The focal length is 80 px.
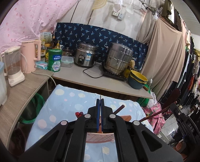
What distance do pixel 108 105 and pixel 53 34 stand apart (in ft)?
3.89

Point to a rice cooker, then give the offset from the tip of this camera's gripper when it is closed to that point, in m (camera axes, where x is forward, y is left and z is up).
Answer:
(86,56), offset (0.634, 0.143, 0.292)

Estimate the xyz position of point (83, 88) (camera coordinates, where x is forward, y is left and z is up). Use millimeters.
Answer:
(612, 134, -59)

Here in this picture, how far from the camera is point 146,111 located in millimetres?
806

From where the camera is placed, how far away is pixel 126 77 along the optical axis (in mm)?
944

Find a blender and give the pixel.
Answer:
[12, 65]

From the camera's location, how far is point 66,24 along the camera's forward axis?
0.79m

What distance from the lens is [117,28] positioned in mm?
949

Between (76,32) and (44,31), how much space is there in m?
0.45

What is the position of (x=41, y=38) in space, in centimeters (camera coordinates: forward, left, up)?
(62.4, 72.5, 51.8)

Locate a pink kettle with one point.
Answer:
(31, 56)

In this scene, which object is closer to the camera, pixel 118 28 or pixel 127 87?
pixel 127 87

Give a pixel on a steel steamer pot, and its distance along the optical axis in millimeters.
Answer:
(119, 58), 716 millimeters

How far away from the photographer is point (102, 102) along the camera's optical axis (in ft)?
0.37

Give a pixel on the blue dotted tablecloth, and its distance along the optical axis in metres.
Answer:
(70, 99), 0.415 metres

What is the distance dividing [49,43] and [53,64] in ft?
1.83

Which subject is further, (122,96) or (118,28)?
(118,28)

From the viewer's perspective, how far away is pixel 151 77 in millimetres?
1091

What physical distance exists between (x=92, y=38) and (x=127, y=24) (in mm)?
626

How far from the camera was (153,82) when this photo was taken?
1.14 metres

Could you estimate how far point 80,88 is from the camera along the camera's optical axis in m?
0.61

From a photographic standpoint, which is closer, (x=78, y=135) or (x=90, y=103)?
(x=78, y=135)

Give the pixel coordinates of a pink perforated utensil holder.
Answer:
(100, 137)
